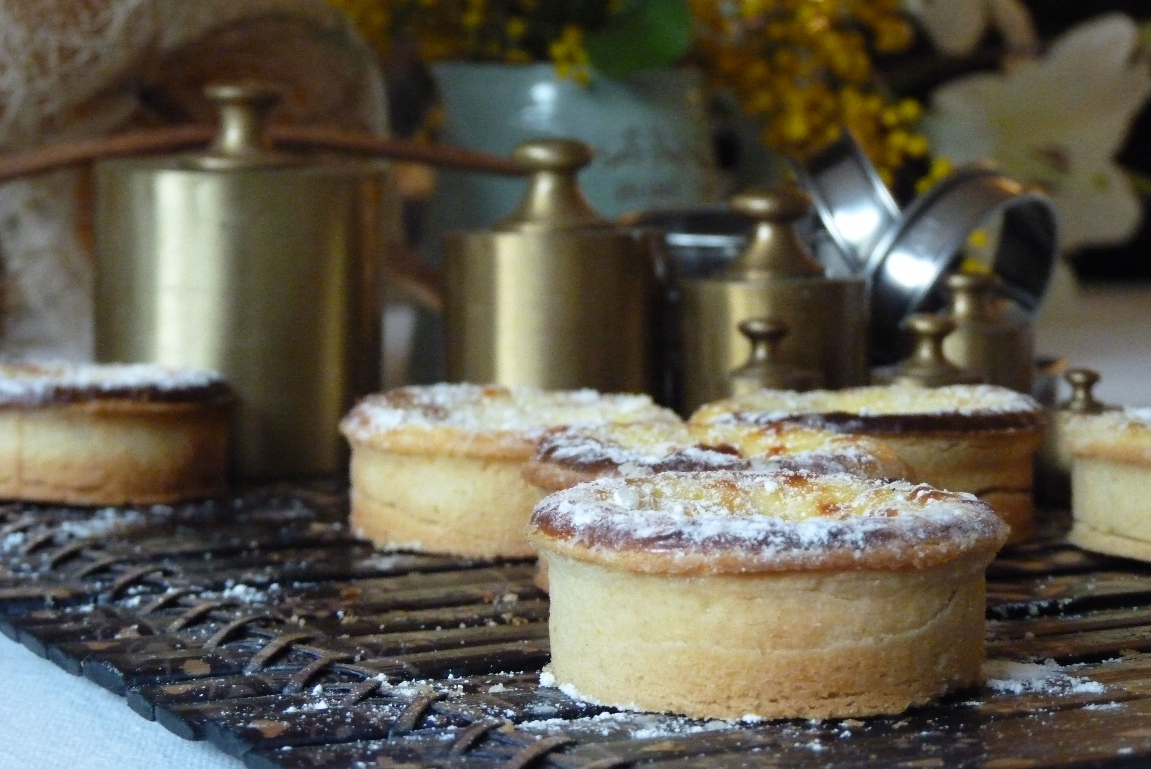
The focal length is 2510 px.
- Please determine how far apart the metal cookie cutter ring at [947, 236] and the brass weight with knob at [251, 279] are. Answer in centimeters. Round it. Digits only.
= 19
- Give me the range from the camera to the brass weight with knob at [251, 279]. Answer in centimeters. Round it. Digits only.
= 70
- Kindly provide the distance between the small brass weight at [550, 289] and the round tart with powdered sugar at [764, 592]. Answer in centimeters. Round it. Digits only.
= 21
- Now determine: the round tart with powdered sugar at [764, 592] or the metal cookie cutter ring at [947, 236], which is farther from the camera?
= metal cookie cutter ring
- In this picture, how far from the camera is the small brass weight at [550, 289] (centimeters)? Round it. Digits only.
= 68
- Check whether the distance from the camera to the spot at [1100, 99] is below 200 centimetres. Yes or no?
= Yes.
